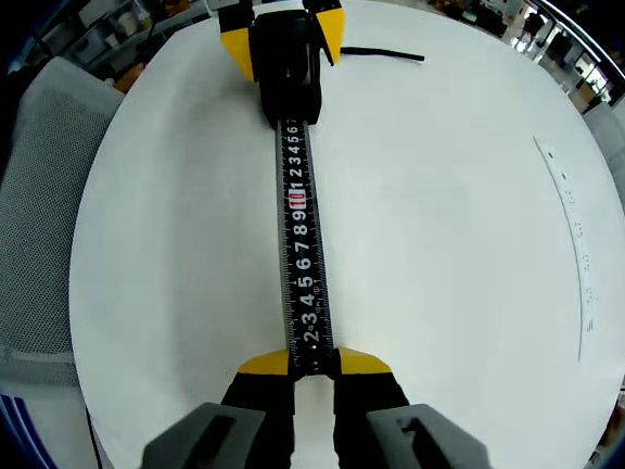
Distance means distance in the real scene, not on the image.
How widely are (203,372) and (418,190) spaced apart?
0.192 m

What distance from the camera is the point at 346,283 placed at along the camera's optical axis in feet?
0.430

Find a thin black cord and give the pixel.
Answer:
(384, 52)

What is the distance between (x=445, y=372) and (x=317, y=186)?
153 mm

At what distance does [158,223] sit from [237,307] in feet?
0.306

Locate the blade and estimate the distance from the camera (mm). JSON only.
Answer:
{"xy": [300, 257], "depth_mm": 126}

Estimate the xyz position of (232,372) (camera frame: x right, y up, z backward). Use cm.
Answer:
(-5.0, -8.6, -11.7)

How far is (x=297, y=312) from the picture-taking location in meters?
0.115

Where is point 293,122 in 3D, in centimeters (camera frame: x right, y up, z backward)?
(-1.4, 8.2, -15.3)

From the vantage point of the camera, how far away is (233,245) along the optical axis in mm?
141

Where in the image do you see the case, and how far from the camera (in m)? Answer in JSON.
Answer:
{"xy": [289, 67], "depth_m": 0.119}

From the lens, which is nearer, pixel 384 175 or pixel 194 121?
pixel 384 175

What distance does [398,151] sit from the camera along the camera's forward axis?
0.157 m

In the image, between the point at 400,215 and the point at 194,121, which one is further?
the point at 194,121

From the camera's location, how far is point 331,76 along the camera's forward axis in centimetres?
18.7

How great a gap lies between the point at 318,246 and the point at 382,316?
5.6cm

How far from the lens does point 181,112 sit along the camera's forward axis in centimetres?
18.6

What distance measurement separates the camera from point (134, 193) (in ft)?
0.524

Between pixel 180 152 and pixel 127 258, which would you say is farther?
pixel 180 152

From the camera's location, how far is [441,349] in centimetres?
11.6
